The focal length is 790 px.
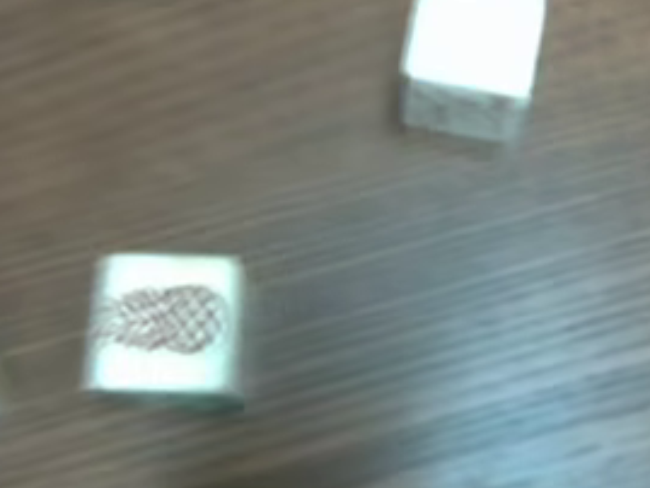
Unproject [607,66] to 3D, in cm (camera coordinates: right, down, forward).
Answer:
(8.0, -5.0, 21.8)

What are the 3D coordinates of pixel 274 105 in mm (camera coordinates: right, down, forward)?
(-13, -38, 223)

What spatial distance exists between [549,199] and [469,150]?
0.025 meters

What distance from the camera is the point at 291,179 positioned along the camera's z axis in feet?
0.706

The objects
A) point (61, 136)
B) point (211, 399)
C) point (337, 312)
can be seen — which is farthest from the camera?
point (61, 136)

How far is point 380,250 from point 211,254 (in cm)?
4.5

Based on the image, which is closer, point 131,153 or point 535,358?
point 535,358

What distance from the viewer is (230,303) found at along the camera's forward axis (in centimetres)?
17.6

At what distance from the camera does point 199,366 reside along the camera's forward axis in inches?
6.76

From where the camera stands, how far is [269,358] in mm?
201

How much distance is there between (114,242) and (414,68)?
0.091 m

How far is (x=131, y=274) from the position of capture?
0.583ft

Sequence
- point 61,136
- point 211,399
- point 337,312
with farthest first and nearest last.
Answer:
point 61,136 > point 337,312 > point 211,399

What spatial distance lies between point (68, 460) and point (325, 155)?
0.334ft

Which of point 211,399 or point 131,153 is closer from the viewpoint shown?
point 211,399

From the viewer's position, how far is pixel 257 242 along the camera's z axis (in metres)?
0.211

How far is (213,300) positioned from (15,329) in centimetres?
6.5

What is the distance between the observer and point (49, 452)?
0.198 meters

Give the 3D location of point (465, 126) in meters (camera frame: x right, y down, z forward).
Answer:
(0.037, -0.031, 0.207)

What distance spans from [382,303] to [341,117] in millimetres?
54

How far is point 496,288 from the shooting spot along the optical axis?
0.201 metres

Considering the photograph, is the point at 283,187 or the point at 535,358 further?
the point at 283,187

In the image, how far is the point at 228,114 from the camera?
22.3cm
